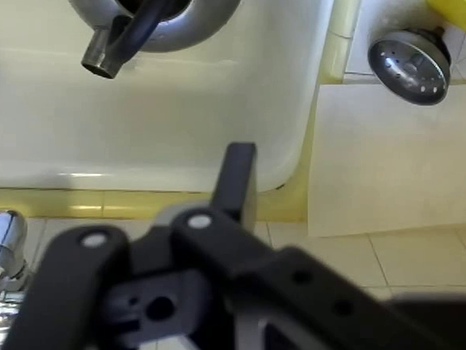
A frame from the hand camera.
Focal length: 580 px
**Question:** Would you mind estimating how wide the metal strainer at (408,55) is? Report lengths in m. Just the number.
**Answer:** 0.074

